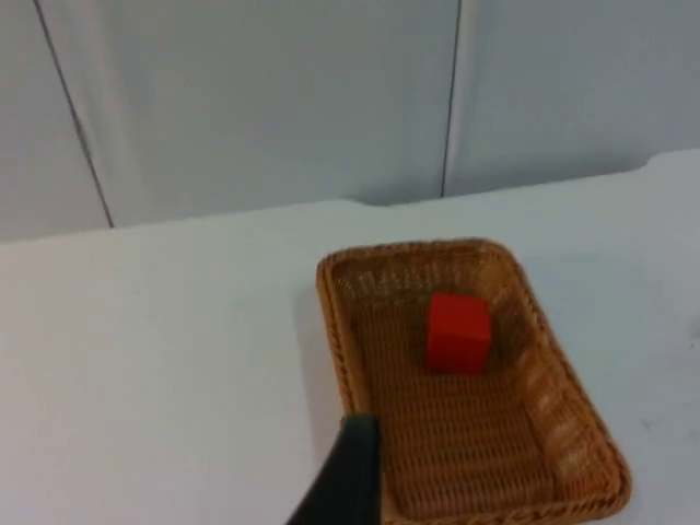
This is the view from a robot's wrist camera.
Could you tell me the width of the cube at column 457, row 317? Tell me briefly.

Maybe 50 mm.

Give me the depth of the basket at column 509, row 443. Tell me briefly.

About 534 mm.

